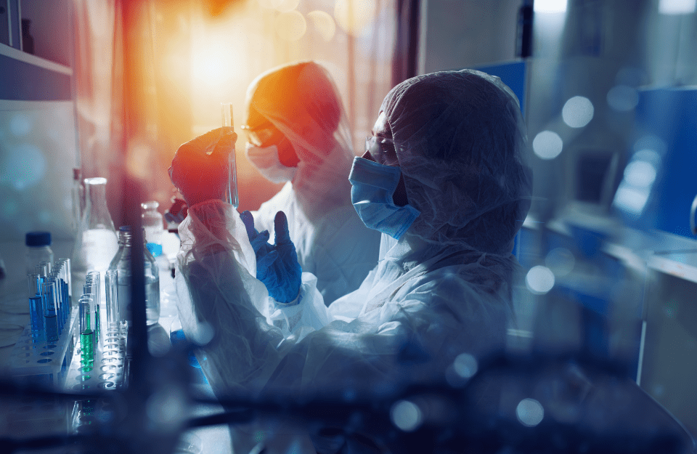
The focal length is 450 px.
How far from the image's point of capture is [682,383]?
5.29 feet

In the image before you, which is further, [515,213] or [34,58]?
[34,58]

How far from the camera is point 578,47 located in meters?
2.31

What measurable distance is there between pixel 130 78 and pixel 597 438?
483mm

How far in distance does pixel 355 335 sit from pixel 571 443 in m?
0.39

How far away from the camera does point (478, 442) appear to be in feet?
1.11

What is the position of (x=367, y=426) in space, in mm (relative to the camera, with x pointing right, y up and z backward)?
(15, -155, -348)

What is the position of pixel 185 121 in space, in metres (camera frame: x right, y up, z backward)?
(-0.90, 0.58, -2.46)

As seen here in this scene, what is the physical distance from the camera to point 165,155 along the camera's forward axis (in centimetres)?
247

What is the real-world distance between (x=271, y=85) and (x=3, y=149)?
0.88 m

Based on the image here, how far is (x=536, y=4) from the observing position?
2291 millimetres

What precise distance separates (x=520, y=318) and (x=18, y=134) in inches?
64.0

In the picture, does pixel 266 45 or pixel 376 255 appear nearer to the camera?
pixel 376 255

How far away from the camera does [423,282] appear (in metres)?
0.80

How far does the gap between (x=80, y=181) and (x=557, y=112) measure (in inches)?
85.1

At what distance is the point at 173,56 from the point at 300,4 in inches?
29.8

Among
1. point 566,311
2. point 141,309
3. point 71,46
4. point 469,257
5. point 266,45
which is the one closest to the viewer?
point 141,309

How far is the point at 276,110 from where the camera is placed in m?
1.58

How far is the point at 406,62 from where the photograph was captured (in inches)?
107

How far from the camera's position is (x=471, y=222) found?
2.81 feet

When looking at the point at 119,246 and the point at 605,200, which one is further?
the point at 605,200

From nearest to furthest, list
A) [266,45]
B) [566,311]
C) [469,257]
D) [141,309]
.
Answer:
1. [141,309]
2. [469,257]
3. [566,311]
4. [266,45]

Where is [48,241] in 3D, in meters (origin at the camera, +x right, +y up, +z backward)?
(-0.70, -0.03, -1.05)
